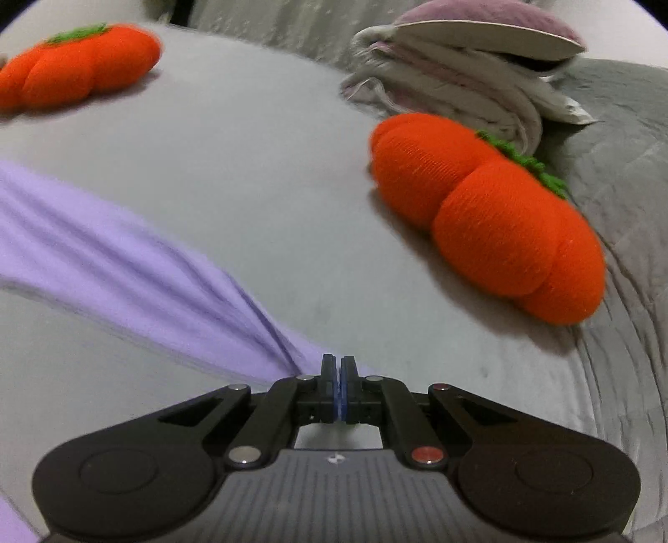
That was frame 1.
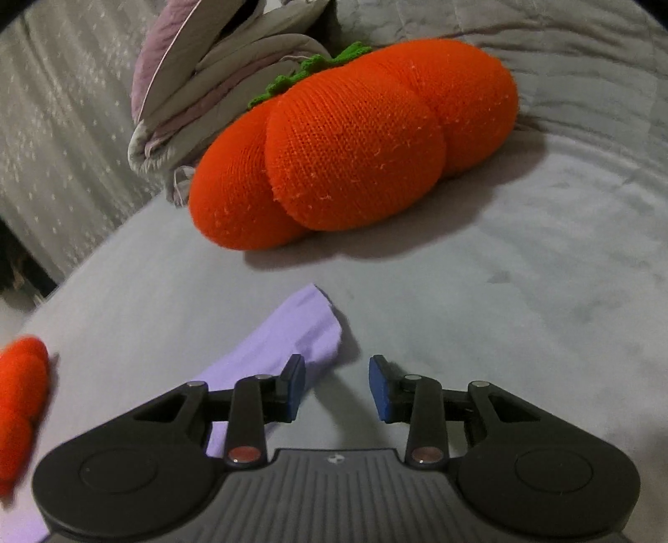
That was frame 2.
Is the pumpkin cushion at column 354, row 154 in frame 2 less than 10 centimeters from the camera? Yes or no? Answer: No
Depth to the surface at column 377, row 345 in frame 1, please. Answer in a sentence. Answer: The surface at column 377, row 345 in frame 1 appears at a camera distance of 22.7 centimeters.
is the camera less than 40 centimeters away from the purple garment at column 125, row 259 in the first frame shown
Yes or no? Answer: Yes
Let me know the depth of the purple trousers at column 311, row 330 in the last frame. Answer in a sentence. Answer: The distance between the lens and the purple trousers at column 311, row 330 in the last frame is 19.9 centimeters.
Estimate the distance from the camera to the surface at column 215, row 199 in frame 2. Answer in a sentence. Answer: The surface at column 215, row 199 in frame 2 is at a depth of 22.6 centimeters.
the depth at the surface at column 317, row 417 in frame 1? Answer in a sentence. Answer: The surface at column 317, row 417 in frame 1 sits 9.2 centimeters from the camera.
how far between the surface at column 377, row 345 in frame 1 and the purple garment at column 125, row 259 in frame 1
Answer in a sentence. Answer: distance from the surface at column 377, row 345 in frame 1 to the purple garment at column 125, row 259 in frame 1 is roughly 19.6 centimeters
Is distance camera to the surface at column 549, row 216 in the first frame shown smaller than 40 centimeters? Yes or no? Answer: Yes
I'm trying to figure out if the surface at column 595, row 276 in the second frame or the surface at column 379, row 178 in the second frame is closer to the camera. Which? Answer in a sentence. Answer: Of the surface at column 595, row 276 in the second frame and the surface at column 379, row 178 in the second frame, the one in front from the camera's view is the surface at column 595, row 276 in the second frame.
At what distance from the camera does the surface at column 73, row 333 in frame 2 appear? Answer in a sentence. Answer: The range from the camera to the surface at column 73, row 333 in frame 2 is 46.0 centimeters.
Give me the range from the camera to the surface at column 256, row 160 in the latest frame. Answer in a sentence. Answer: From where the picture was taken, the surface at column 256, row 160 in the latest frame is about 20.9 centimeters away.
